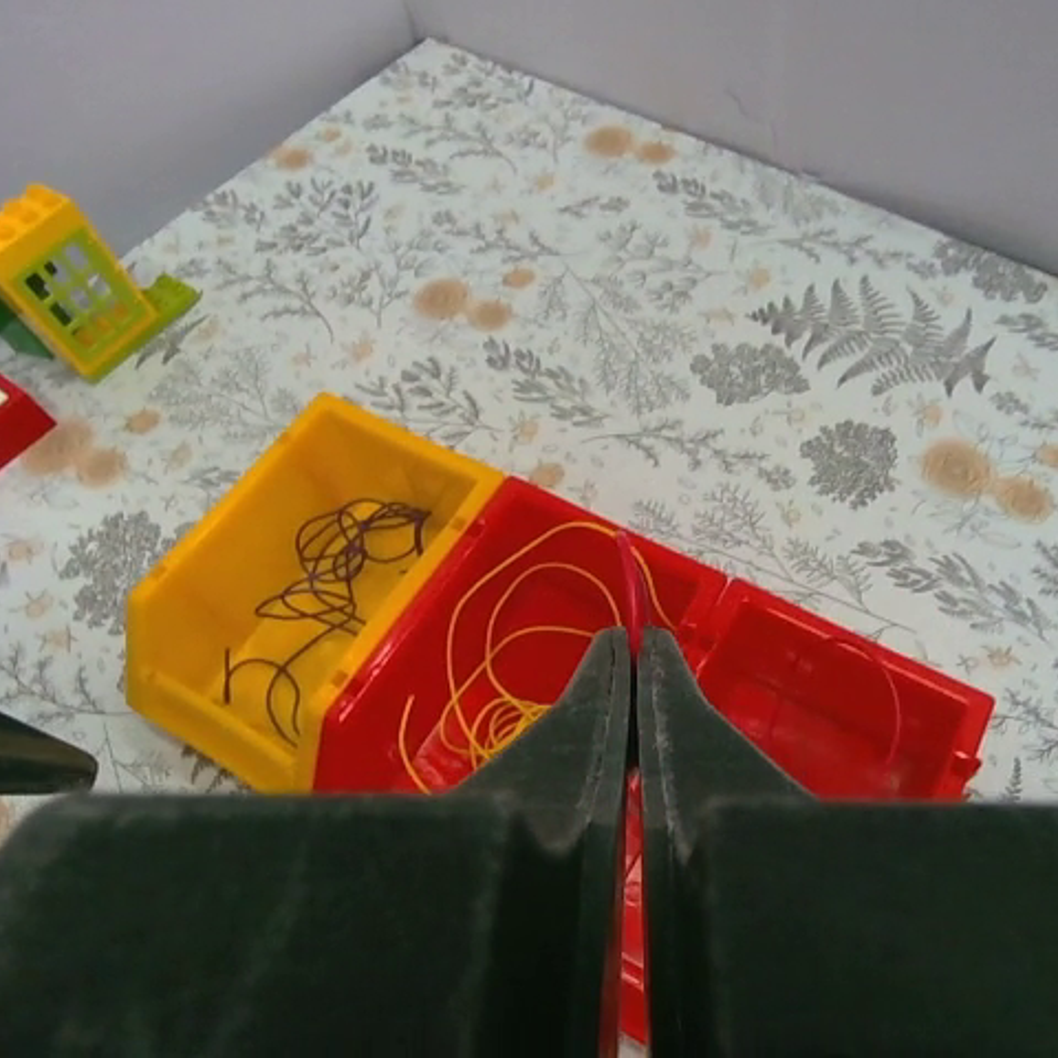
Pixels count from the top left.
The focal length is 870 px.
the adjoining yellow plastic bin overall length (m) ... 0.18
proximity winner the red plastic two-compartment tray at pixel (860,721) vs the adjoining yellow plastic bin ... red plastic two-compartment tray
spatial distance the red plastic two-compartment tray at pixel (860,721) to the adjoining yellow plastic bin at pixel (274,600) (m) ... 0.31
